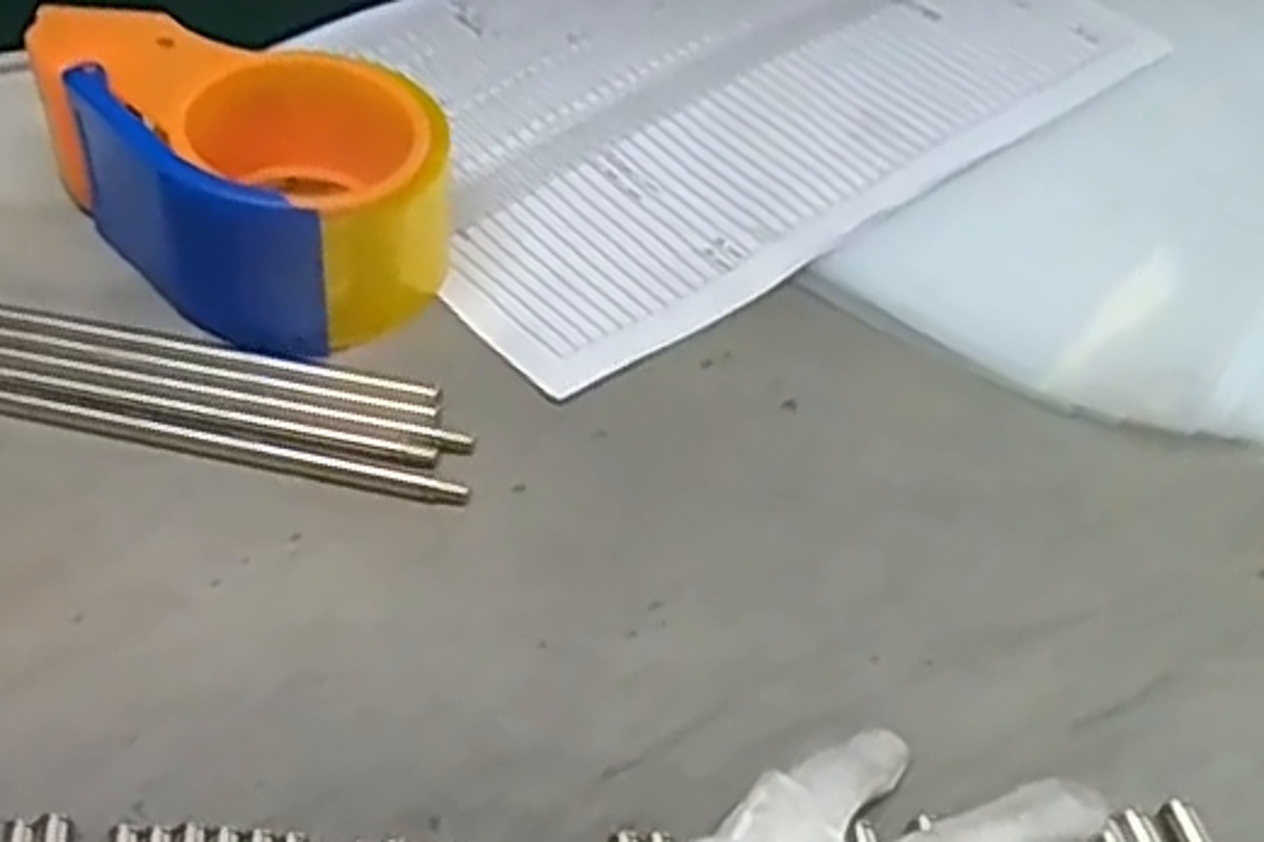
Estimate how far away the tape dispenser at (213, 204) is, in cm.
43.8
